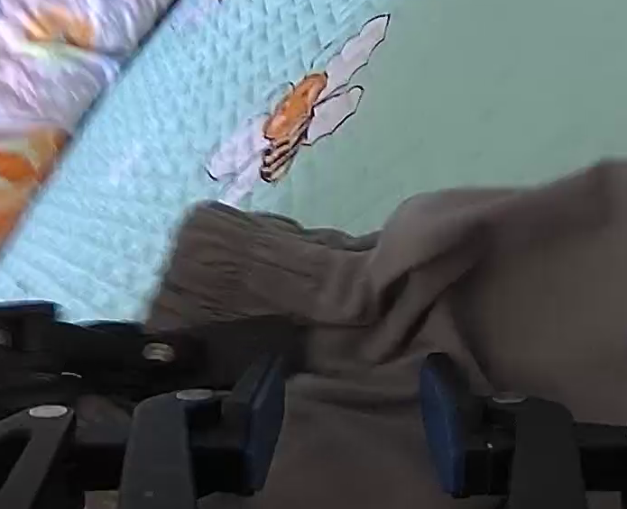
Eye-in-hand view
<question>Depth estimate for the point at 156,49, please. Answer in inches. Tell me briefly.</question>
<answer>The point at 156,49 appears at a camera distance of 29.9 inches.</answer>
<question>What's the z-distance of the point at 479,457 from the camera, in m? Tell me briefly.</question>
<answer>The estimated depth of the point at 479,457 from the camera is 0.094 meters.</answer>
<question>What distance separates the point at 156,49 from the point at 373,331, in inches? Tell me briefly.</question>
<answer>distance from the point at 156,49 to the point at 373,331 is roughly 26.7 inches</answer>
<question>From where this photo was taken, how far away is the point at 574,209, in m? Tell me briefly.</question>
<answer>The point at 574,209 appears at a camera distance of 0.136 meters.</answer>
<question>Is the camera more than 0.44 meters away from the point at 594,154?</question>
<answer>Nope.</answer>
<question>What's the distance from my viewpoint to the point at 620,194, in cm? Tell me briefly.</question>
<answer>The point at 620,194 has a depth from the camera of 13.1 centimeters.</answer>
